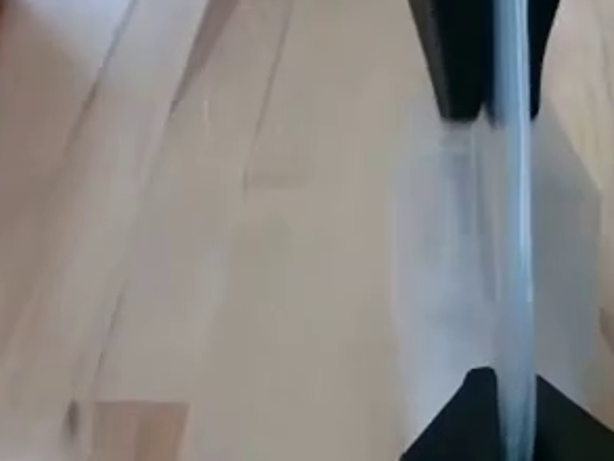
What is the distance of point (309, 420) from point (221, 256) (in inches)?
3.35

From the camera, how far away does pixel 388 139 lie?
31.4cm

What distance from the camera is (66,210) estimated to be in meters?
0.333

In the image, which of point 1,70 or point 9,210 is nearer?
point 9,210

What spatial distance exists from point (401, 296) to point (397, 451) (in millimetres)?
62

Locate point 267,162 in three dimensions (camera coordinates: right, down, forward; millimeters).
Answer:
(-17, -30, 323)

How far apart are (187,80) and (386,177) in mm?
126

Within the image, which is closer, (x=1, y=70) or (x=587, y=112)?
(x=587, y=112)

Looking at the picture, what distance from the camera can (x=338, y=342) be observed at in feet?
0.852

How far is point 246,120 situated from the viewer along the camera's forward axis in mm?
341

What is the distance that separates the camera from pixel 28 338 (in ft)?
0.969

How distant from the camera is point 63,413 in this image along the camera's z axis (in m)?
0.271

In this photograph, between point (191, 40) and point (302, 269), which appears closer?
point (302, 269)

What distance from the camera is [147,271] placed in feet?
0.989

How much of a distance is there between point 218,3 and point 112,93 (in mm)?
79

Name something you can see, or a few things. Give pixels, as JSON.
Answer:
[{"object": "clear wrapper", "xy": [510, 327]}]

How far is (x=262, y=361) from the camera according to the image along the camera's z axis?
0.263 metres

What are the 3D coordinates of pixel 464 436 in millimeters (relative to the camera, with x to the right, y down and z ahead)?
(18, 24, 76)
